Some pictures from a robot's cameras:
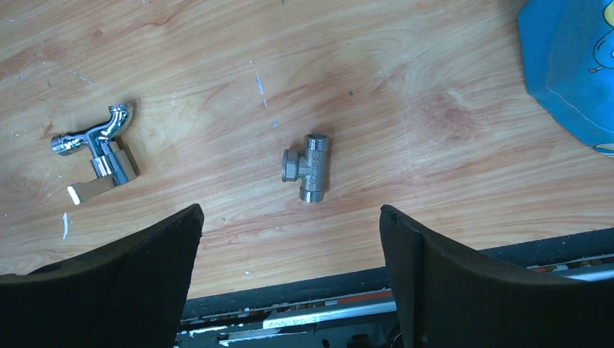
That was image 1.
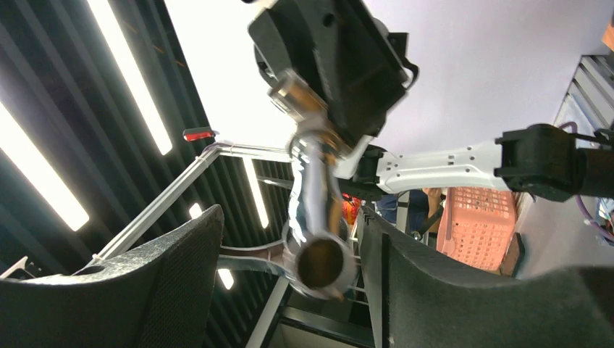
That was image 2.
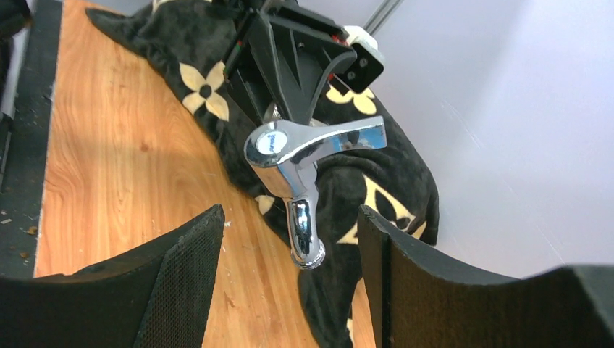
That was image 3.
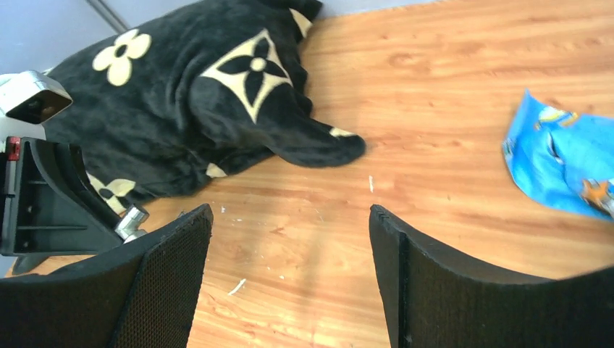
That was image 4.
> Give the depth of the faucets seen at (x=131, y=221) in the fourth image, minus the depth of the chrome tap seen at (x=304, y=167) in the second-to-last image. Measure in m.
0.139 m
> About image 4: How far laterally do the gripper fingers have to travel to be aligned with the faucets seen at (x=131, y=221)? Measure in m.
left by 0.155 m
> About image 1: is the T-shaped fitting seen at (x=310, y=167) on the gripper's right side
yes
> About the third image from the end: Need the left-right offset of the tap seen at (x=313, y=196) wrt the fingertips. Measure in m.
right by 0.009 m
